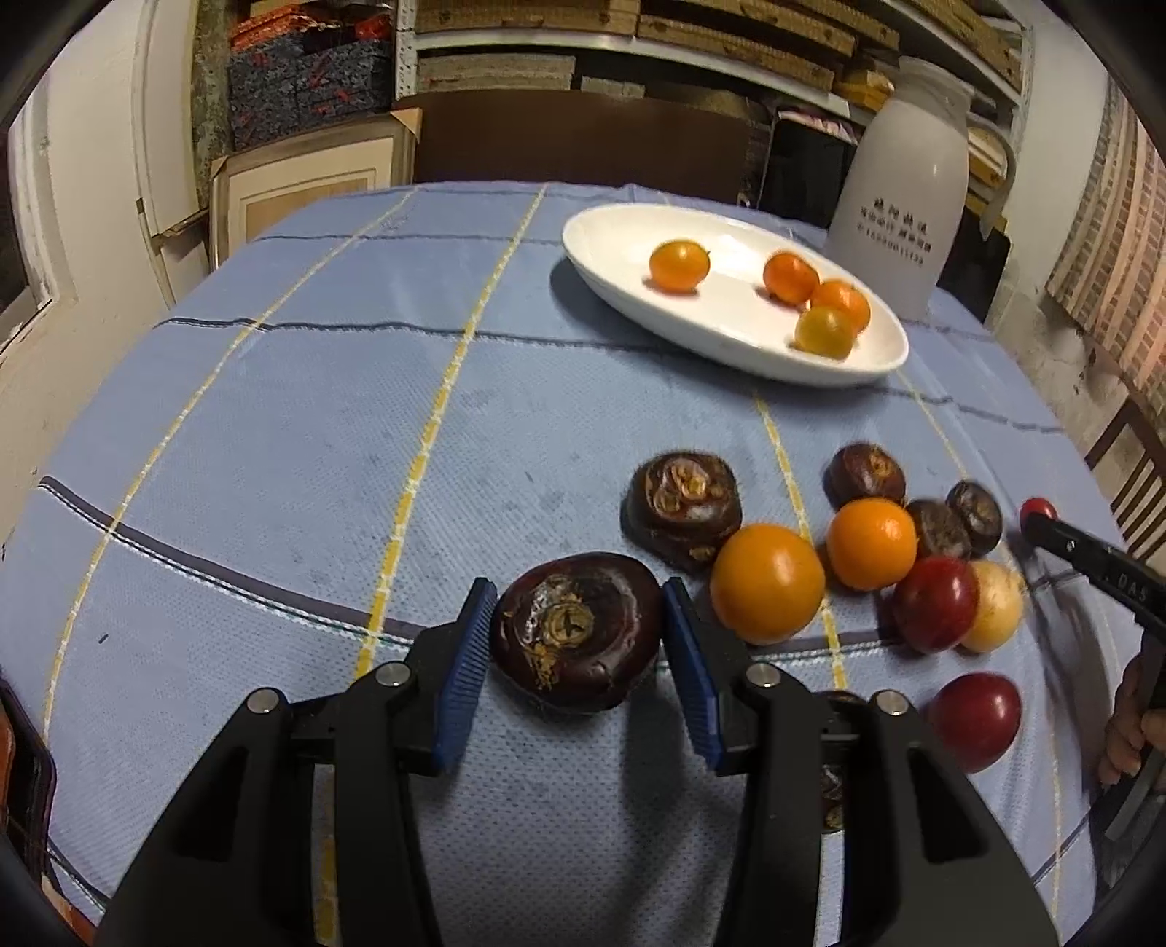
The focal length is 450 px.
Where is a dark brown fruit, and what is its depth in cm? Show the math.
Pixel: (576, 626)
Edges: (490, 632), (661, 632)
Apparent size = 661 - 490 = 171 px
Real size: about 4.3 cm
Distance = focal length * real size / apparent size = 450 * 4.3 / 171 = 11.3 cm
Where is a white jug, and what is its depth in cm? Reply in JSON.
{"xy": [901, 205], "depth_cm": 28.5}
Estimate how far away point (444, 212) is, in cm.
38.9
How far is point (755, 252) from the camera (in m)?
0.35
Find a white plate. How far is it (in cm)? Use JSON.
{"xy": [738, 248], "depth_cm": 34.9}
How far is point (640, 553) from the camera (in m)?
0.15
